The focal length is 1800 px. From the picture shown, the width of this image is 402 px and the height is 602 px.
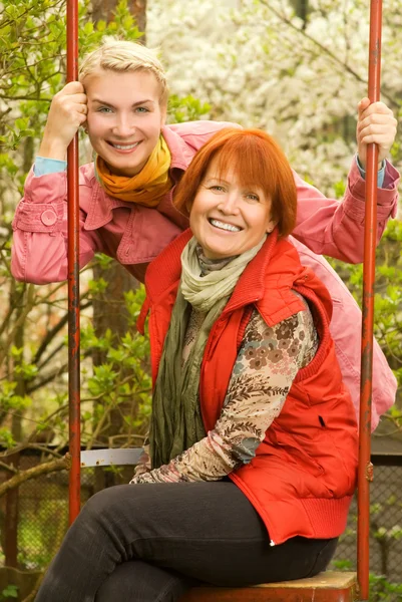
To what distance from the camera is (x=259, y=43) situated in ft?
46.2

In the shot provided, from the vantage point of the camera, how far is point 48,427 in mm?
8369

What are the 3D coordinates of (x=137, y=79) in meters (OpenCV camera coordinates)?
(-0.18, -0.62, 5.03)

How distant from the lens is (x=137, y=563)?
4242 mm

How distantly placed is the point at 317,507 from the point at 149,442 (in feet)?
2.03

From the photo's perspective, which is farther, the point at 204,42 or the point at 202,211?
the point at 204,42

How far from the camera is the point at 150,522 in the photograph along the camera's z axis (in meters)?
4.21

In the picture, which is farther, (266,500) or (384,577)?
(384,577)

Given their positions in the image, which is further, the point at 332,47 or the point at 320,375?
the point at 332,47

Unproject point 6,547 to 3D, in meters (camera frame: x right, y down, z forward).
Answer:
(-0.99, 1.26, 9.20)

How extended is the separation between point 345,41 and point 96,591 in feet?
33.1

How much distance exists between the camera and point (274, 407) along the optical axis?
14.4ft

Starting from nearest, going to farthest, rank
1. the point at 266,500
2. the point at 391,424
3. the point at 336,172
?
1. the point at 266,500
2. the point at 391,424
3. the point at 336,172

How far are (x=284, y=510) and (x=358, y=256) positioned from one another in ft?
3.04

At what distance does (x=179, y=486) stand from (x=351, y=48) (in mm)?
9778

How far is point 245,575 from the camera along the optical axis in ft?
14.2

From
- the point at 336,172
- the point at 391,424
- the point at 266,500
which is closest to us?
the point at 266,500

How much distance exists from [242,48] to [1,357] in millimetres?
5984

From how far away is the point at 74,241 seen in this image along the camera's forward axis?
4679 mm

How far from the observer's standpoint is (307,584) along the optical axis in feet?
14.2

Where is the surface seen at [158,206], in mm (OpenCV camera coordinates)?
(-124, -279, 5308)

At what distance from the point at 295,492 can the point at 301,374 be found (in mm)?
318

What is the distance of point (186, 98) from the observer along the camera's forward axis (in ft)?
27.4
